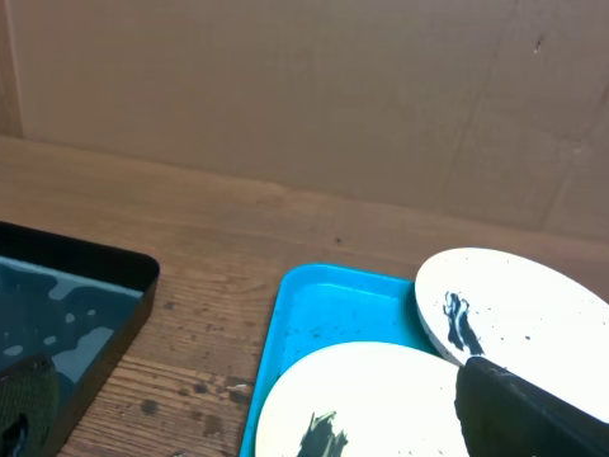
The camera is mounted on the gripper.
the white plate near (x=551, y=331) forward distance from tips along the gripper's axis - 21.5 centimeters.
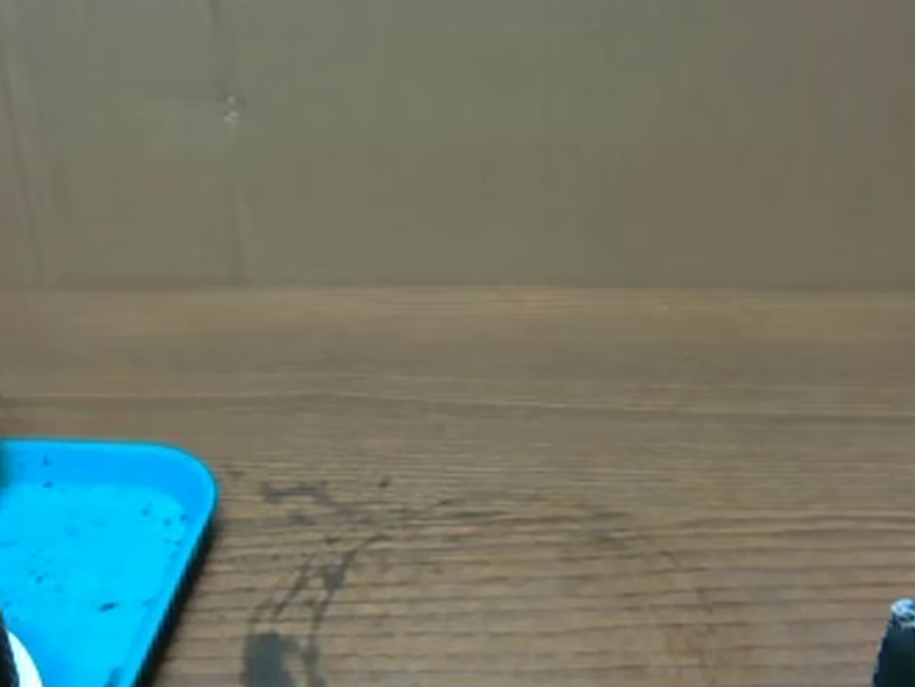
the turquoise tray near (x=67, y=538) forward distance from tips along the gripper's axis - 24.0 centimeters.
